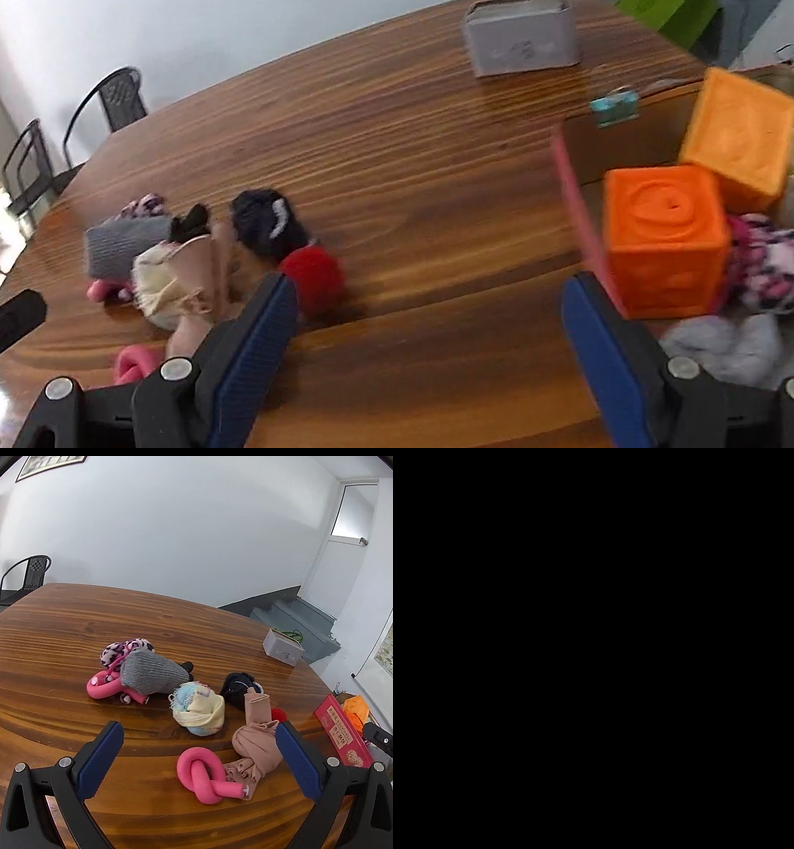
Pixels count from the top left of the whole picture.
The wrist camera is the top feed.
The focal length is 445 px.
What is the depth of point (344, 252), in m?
0.296
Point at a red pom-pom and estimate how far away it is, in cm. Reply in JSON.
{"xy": [311, 276], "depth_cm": 24.0}
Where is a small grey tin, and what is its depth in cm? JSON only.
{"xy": [522, 34], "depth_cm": 40.9}
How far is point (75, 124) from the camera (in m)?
2.105
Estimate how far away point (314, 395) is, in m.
0.209
